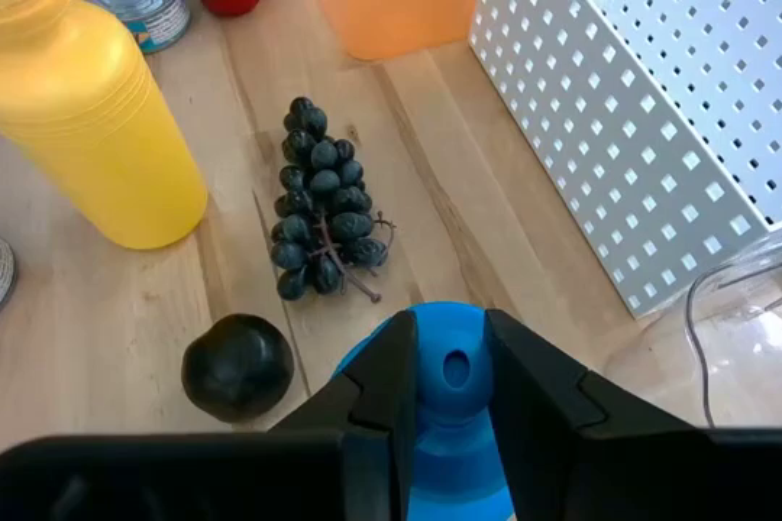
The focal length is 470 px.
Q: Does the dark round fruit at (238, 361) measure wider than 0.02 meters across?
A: yep
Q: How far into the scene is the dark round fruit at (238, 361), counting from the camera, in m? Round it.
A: 0.24
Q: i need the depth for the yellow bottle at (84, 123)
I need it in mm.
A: 208
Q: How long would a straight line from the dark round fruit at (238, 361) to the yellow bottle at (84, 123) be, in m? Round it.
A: 0.13
